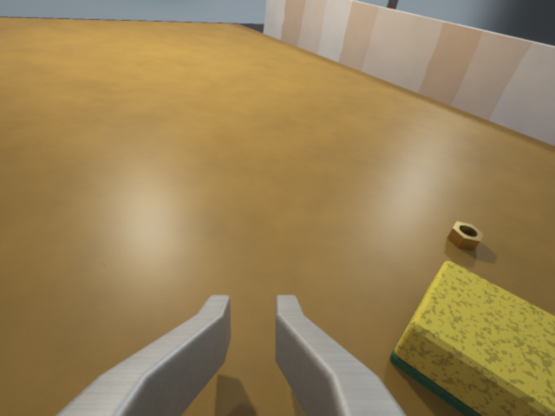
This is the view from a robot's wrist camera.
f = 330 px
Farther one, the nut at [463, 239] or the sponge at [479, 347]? The nut
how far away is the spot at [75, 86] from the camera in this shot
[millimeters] Approximately 383 millimeters
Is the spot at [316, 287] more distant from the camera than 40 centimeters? No
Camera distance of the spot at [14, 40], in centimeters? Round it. Approximately 49 centimeters
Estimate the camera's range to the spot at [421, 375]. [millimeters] Approximately 150 millimeters
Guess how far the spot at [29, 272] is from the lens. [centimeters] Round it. Approximately 17 centimeters
